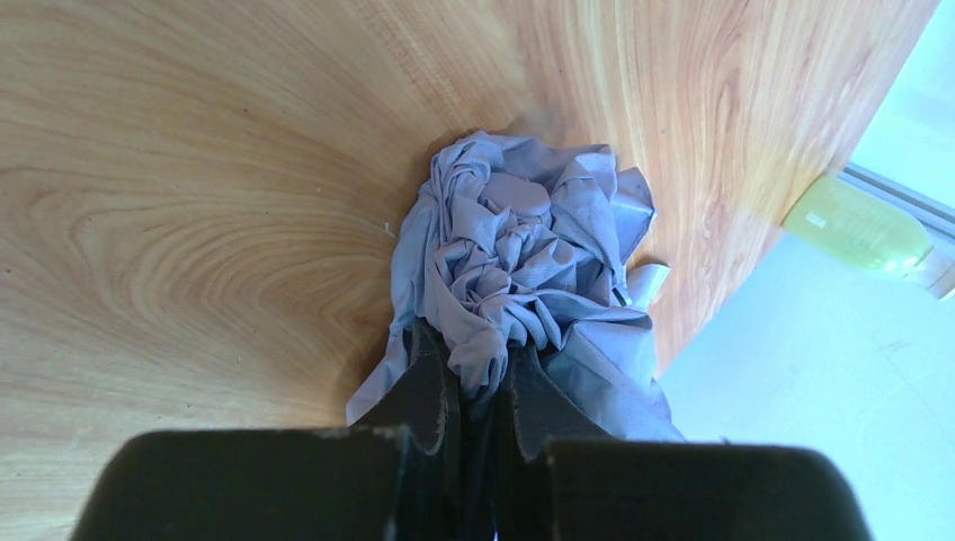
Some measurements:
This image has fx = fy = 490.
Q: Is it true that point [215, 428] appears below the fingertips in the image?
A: Yes.
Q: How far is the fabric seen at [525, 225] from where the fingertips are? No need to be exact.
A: Approx. 0.04 m.
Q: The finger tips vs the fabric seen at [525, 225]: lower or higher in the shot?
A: Lower.
